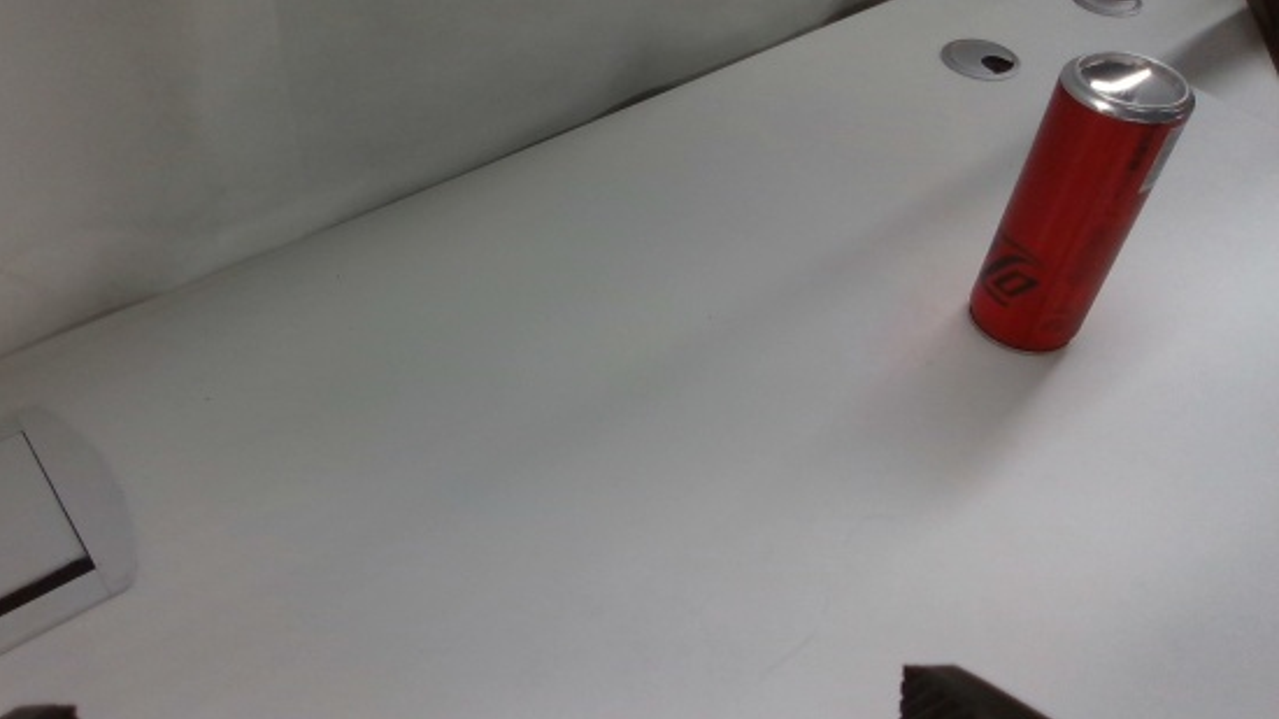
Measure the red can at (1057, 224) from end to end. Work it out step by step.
Actual span: about 13.5 cm
Edges: (998, 340), (1143, 59)
Span in pixels = sqrt((1143 - 998)^2 + (340 - 59)^2) = 316 px
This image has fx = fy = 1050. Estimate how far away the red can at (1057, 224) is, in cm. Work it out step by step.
Distance from the camera = focal length * actual span / span in pixels = 1050 * 13.5 / 316 = 44.9 cm
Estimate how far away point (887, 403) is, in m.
0.477
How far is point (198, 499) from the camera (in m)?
0.462
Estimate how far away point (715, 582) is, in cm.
42.4
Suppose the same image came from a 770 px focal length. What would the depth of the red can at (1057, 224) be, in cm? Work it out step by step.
Distance from the camera = focal length * actual span / span in pixels = 770 * 13.5 / 316 = 32.9 cm
